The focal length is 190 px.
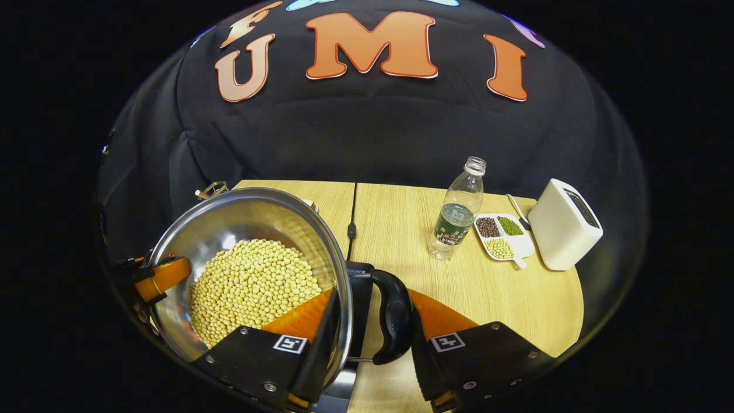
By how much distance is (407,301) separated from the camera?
0.376 ft

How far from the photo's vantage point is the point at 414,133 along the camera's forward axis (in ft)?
1.49

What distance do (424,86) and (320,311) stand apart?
1.677 ft

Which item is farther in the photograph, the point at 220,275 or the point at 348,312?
the point at 220,275

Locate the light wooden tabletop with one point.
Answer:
(487,293)

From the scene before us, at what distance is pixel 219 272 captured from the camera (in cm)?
17.2

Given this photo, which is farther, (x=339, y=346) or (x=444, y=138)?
(x=444, y=138)

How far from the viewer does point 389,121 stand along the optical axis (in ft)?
1.41

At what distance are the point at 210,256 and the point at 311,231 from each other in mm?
183

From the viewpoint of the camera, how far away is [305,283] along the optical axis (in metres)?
0.18

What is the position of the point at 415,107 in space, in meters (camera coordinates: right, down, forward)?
(0.122, -0.283, 0.398)

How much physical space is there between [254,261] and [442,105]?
0.53 meters

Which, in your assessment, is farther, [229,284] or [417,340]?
[229,284]

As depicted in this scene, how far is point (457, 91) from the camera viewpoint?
0.35m

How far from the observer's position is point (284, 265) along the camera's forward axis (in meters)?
0.20

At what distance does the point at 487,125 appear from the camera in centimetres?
40.1

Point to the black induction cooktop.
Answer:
[360, 308]

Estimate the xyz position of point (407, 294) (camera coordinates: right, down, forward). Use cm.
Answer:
(3.0, 7.4, 12.1)

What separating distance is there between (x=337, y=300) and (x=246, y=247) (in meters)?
0.17
